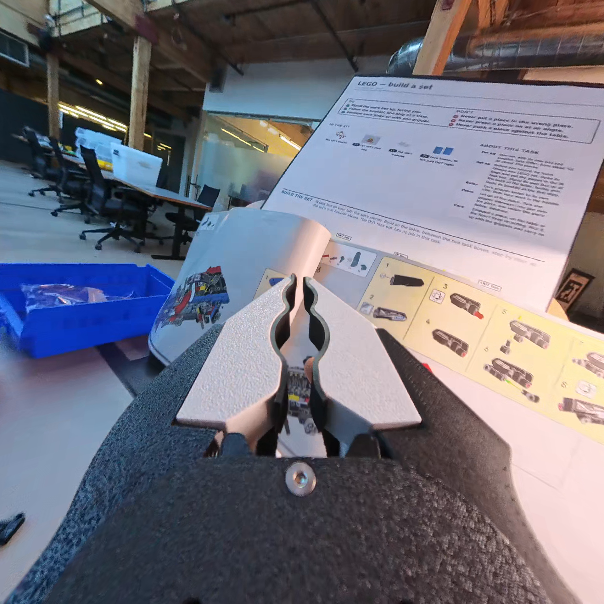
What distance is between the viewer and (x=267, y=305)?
10.7 cm

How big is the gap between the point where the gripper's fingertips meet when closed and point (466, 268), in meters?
0.152

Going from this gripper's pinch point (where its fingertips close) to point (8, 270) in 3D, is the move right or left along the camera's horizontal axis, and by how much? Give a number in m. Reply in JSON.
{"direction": "left", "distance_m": 0.577}

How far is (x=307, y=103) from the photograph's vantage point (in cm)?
394.0

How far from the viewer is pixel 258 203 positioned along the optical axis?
1.038ft

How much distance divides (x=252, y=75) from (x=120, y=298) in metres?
5.475

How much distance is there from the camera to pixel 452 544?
0.137ft

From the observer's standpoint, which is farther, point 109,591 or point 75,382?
point 75,382

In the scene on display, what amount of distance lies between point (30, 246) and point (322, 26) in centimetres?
434.5

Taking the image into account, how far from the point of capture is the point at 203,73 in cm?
476.8

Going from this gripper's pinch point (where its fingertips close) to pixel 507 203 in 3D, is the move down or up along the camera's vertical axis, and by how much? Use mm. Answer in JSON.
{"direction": "up", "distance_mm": 72}

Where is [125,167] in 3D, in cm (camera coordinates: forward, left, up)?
(355.0, 247.9, 188.8)

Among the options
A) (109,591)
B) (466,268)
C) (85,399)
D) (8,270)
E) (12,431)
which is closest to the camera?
(109,591)

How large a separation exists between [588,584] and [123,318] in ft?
2.157

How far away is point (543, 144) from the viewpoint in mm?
236

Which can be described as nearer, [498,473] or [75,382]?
[498,473]

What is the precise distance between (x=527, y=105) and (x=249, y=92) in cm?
562.1

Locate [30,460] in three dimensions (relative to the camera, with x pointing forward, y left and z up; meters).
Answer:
(0.300, 0.322, -0.188)

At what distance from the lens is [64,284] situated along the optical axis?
55.7 centimetres

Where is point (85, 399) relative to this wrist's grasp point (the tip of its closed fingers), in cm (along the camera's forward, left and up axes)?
(23.9, 33.5, -16.5)

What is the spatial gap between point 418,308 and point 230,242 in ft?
0.669

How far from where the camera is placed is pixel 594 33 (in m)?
1.721

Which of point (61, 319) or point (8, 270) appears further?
point (8, 270)

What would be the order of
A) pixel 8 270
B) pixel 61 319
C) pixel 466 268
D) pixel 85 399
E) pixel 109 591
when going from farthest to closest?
pixel 8 270, pixel 61 319, pixel 85 399, pixel 466 268, pixel 109 591

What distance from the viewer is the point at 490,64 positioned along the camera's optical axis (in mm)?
2138

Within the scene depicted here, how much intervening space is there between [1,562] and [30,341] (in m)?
0.307

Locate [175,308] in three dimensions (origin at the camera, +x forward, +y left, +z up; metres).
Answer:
(0.302, 0.151, -0.007)
